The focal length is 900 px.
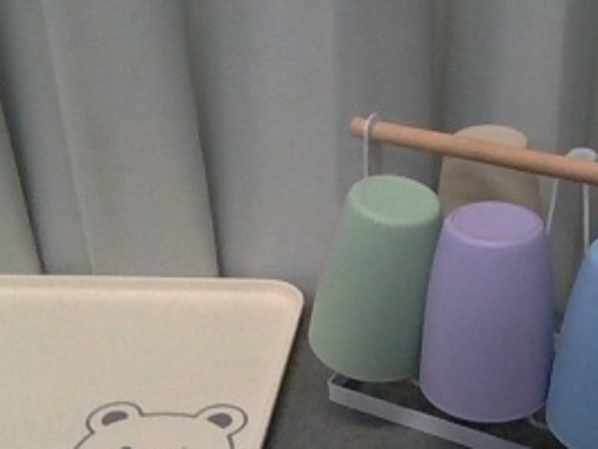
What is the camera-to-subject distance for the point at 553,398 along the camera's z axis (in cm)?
46.8

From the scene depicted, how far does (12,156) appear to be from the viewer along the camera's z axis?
0.740 meters

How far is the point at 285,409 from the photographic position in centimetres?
60.1

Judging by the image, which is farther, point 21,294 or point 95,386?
point 21,294

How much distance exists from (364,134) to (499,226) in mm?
140

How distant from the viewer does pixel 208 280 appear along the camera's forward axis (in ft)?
2.449

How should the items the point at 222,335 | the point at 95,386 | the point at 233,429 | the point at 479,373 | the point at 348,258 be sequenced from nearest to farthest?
1. the point at 479,373
2. the point at 348,258
3. the point at 233,429
4. the point at 95,386
5. the point at 222,335

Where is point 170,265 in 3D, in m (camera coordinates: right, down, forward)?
(-0.103, 0.035, 0.751)

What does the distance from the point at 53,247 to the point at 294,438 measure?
0.308 metres

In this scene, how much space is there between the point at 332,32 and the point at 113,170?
20.2cm

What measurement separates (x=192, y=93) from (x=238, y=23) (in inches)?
2.53

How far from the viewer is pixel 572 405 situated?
1.486 ft

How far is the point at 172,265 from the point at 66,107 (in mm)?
149

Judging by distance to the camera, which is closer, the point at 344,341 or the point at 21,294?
the point at 344,341

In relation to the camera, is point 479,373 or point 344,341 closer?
point 479,373

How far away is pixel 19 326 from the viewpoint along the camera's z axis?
721 millimetres

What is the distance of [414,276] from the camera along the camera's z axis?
49.9cm

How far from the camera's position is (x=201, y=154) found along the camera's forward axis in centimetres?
71.6

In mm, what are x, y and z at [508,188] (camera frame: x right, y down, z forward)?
(131, -23, 557)

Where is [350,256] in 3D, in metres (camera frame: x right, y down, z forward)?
(0.030, 0.018, 0.511)

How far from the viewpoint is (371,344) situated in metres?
0.523

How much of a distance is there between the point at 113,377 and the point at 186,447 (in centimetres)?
10.4

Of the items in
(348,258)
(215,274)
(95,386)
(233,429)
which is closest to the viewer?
(348,258)
